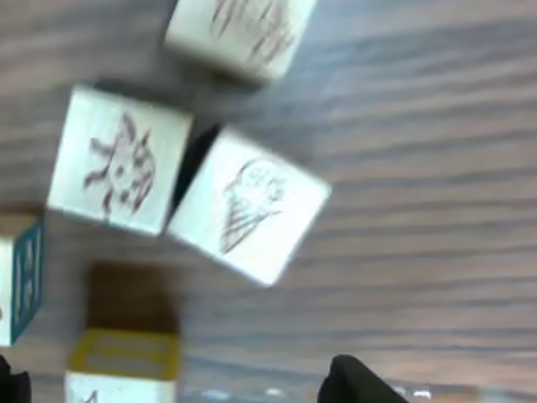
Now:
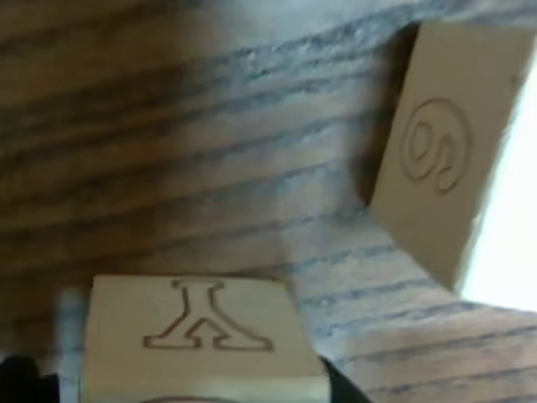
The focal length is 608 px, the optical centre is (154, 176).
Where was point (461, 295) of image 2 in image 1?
[50, 204]
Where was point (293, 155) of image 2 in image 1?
[35, 152]
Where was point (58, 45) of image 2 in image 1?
out of view
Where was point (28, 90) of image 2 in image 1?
out of view
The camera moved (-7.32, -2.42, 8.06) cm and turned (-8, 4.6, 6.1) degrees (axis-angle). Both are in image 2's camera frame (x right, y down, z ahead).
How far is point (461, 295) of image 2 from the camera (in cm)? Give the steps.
Same point in image 1: (50, 204)
Lens distortion: small
With the camera's turn undone = (50, 204) rotated by (8, -4.6, -6.1) degrees = (-2, 133)
Shift in x = -2 − 461 = -463 px
Pixels from centre = -2 − 154 = -156 px
Depth = (focal length × move right − pixels from centre × move ahead) / shift = (608 × (-7.32) − (-156) × 8.06) / (-463) = (-4450.56 − (-1257.36)) / (-463) = -3193.2 / (-463) = 6.9 cm
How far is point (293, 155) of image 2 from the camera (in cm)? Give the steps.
Same point in image 1: (35, 152)
Lens distortion: small
With the camera's turn undone = (35, 152) rotated by (8, -4.6, -6.1) degrees = (-25, 81)
Shift in x = -25 − 293 = -318 px
Pixels from centre = -25 − 154 = -179 px
Depth = (focal length × move right − pixels from centre × move ahead) / shift = (608 × (-7.32) − (-179) × 8.06) / (-318) = (-4450.56 − (-1442.74)) / (-318) = -3007.82 / (-318) = 9.5 cm
